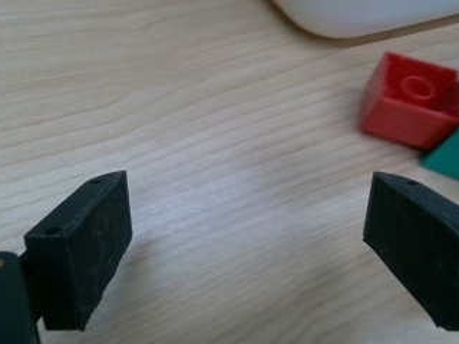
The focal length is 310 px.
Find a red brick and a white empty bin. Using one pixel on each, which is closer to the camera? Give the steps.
Red brick: at (410, 98), depth ≈ 12.6 cm
White empty bin: at (373, 17), depth ≈ 15.4 cm
Compare the depths: 12.6 < 15.4
Closer to the camera: red brick
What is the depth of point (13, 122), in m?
0.13
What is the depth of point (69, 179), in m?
0.12
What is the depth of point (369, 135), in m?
0.14
